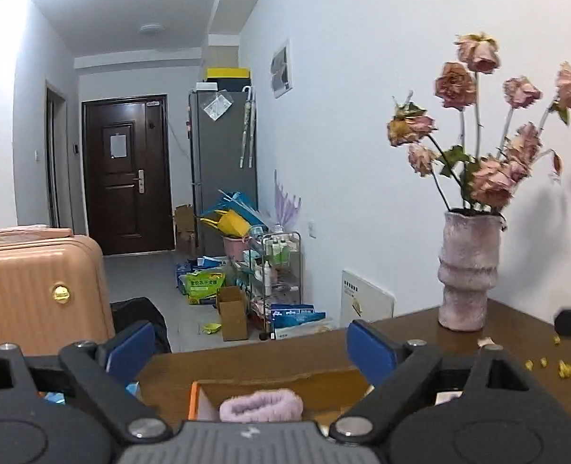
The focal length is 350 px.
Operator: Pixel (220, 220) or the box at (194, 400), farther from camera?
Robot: pixel (220, 220)
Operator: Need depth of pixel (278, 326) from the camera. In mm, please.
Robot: 1890 millimeters, roughly.
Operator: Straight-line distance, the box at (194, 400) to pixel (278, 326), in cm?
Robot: Approximately 156.1 centimeters.
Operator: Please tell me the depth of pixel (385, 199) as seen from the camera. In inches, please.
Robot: The camera is 52.1 inches from pixel (385, 199).
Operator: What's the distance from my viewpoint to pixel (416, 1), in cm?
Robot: Depth: 92.8 centimeters.
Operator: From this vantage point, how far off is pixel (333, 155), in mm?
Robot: I'd say 1706 millimeters.
